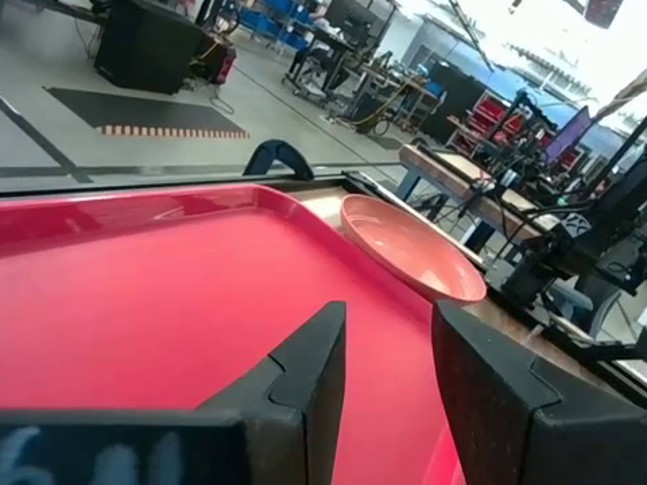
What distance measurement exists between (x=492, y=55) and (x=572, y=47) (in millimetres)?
845

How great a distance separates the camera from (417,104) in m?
5.430

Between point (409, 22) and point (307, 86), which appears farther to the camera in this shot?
point (307, 86)

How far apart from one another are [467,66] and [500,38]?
46.9 cm

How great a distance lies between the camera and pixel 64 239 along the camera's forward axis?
0.334 m

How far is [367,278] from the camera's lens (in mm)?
526

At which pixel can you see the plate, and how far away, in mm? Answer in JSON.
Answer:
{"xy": [413, 249], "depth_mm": 704}

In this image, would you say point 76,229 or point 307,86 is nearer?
point 76,229

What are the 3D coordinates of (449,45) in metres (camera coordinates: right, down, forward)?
(1.524, -2.383, 5.172)

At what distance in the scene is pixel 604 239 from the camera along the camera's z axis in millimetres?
628

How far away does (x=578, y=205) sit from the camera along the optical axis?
0.678m

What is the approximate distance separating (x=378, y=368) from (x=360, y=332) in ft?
0.150

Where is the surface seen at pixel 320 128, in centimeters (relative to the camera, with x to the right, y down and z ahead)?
(-3.0, -132.6, 512.0)

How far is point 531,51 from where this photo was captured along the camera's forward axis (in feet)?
15.571

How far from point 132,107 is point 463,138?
11.832 feet

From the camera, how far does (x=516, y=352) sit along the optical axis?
2.96 inches

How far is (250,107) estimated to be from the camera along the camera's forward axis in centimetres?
447.6

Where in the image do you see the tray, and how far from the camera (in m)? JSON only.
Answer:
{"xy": [123, 297], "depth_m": 0.312}

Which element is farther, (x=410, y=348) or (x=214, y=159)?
(x=214, y=159)
